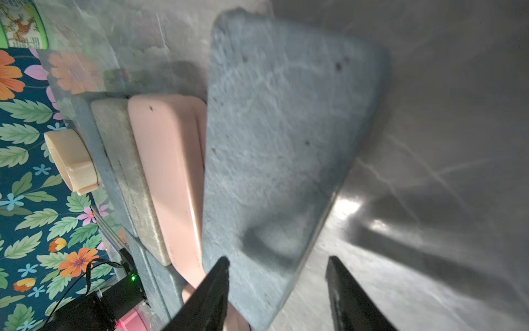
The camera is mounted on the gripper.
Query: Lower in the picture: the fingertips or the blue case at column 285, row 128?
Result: the fingertips
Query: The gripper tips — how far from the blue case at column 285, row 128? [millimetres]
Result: 68 millimetres
